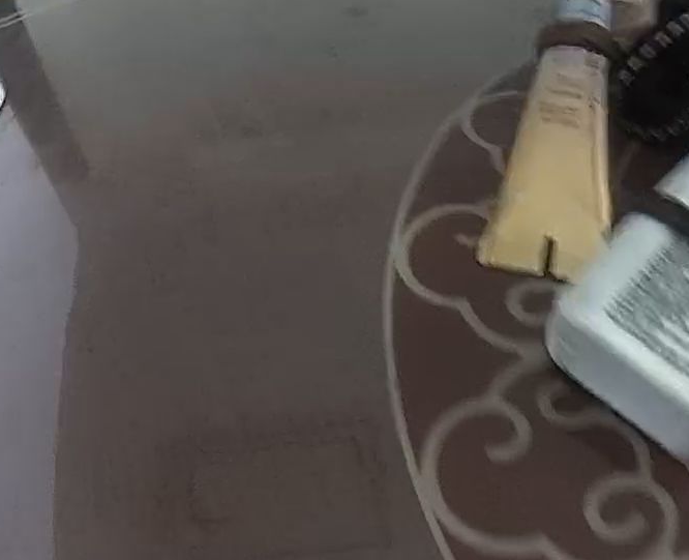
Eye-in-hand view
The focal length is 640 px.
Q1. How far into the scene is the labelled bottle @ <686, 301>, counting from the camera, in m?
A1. About 0.114m from the camera.

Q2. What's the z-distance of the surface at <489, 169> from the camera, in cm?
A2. About 17.5cm.

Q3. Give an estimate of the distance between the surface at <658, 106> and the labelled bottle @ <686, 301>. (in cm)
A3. 7.3cm or so.

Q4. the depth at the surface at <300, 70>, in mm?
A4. 222mm from the camera.

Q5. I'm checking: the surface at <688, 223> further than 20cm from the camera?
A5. No.

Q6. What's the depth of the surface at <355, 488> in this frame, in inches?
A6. The surface at <355, 488> sits about 4.7in away.

